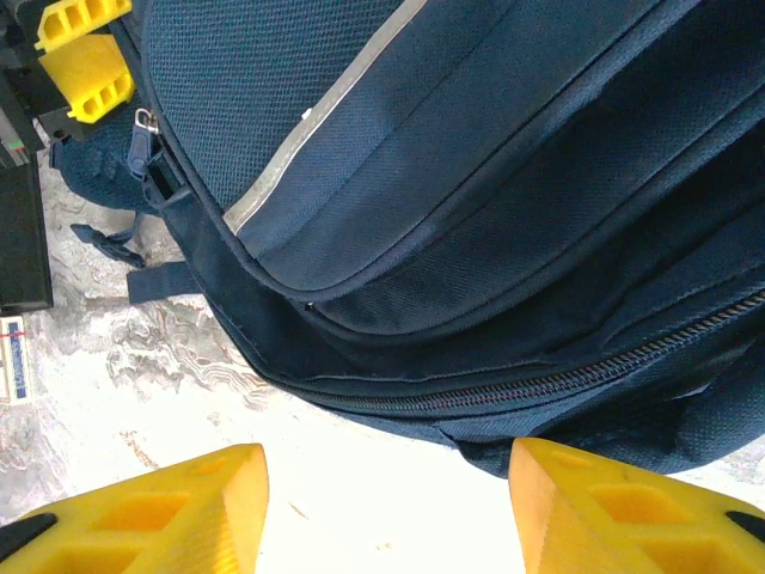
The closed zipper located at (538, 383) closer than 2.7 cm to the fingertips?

No

